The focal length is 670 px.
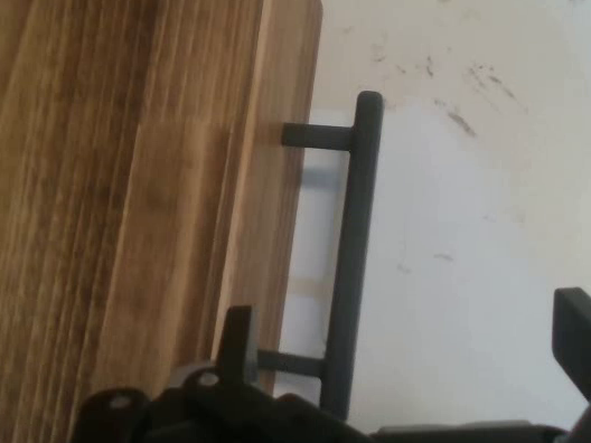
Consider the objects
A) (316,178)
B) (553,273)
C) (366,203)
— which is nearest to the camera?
(366,203)

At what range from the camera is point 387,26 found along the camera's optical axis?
1.477ft

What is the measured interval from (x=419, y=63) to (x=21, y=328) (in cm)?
28.7

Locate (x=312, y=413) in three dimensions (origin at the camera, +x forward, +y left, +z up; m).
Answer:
(0.110, -0.003, -0.031)

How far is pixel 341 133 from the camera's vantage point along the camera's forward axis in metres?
0.38

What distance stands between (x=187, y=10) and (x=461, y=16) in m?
0.20

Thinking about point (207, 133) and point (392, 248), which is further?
point (392, 248)

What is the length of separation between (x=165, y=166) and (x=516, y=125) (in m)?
0.23

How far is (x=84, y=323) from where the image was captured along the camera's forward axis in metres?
0.31

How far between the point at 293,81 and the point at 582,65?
177 millimetres

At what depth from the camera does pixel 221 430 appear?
11.7 centimetres

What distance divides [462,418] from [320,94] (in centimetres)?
22.1

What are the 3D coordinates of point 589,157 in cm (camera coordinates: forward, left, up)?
(40.9, -17.4, 3.8)

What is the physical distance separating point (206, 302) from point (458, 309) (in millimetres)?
172

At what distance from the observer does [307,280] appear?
43.3cm

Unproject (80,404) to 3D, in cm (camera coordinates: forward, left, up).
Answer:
(30.8, 9.7, -8.3)

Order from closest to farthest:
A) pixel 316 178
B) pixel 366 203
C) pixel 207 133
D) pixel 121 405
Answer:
pixel 121 405 → pixel 207 133 → pixel 366 203 → pixel 316 178

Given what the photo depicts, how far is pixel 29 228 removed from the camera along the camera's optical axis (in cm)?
32.9

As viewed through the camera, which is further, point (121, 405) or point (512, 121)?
point (512, 121)

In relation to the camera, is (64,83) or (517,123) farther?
(517,123)

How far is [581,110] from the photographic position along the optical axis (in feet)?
1.36

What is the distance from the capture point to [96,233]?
12.60 inches

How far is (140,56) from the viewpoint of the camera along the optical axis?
332 millimetres
